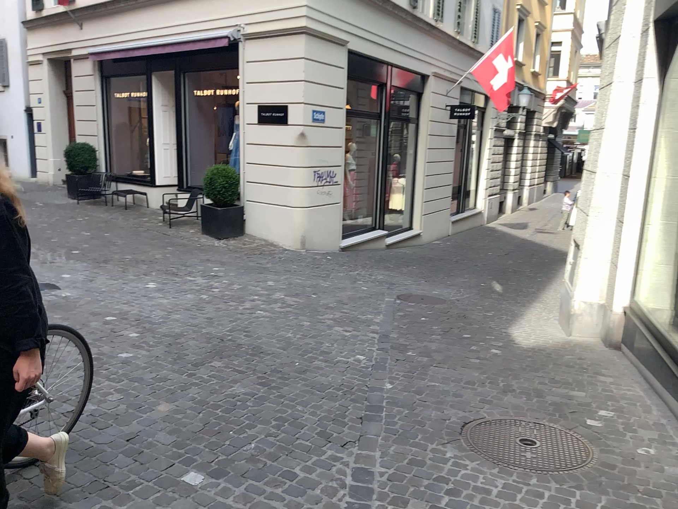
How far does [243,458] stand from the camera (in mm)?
2898

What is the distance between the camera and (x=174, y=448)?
2945 mm

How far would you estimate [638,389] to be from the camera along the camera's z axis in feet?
13.9

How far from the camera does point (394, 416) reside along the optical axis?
362 cm

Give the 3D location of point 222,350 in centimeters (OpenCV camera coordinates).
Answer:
(-91, 78, 462)

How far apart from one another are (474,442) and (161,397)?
1937 mm

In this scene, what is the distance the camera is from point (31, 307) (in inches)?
73.0

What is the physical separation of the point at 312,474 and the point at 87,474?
1.06 metres

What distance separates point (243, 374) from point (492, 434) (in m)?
1.79

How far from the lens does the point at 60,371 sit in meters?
3.86

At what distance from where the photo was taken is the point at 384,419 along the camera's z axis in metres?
3.57

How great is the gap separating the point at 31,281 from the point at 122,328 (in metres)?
3.19

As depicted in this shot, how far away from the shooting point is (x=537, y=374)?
4.56 meters

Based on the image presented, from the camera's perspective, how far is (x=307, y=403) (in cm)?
372

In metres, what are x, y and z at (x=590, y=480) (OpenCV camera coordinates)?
(1.31, 1.15, 2.88)

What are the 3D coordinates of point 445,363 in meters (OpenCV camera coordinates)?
(0.94, 0.91, 4.75)
